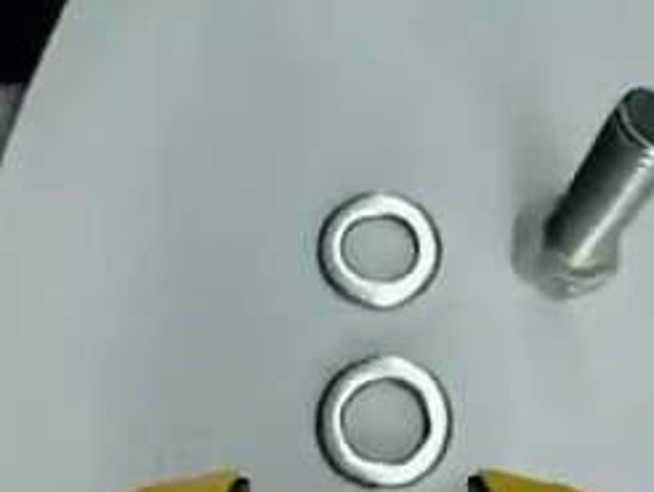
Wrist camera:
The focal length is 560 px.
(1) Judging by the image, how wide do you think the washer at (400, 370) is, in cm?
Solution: roughly 3.5 centimeters
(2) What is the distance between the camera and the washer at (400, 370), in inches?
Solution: About 5.8 inches from the camera.
